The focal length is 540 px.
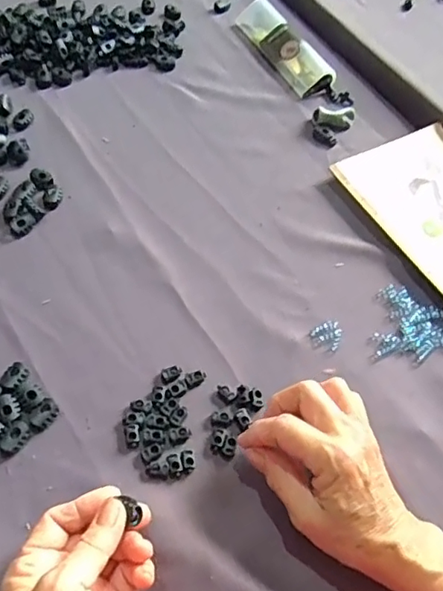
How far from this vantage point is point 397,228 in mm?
503

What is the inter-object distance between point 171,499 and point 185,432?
4.7 centimetres

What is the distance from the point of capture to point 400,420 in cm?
40.5

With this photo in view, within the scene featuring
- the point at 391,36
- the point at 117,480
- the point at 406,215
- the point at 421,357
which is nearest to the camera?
the point at 117,480

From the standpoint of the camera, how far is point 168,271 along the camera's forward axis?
1.529 feet

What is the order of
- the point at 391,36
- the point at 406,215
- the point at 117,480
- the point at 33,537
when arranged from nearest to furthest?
1. the point at 33,537
2. the point at 117,480
3. the point at 406,215
4. the point at 391,36

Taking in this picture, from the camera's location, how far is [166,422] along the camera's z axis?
15.33 inches

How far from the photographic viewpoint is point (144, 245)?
18.78 inches

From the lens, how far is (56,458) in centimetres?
37.4

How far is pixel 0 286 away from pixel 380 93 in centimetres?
47.0

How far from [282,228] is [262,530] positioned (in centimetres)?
26.7

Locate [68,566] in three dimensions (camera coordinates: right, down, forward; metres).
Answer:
(-0.081, 0.143, 0.284)

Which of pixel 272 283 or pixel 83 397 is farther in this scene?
pixel 272 283

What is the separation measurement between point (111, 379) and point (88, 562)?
144 millimetres

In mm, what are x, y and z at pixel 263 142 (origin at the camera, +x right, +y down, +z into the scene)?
(44, -160, 568)

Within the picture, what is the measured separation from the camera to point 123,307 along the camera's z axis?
1.460ft

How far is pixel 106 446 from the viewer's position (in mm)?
382

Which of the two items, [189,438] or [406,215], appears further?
[406,215]

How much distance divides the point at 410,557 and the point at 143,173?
1.278 feet

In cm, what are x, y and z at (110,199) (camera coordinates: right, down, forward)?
(-10.4, -9.0, 50.4)

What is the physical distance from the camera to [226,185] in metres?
0.526

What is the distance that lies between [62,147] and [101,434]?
0.982ft
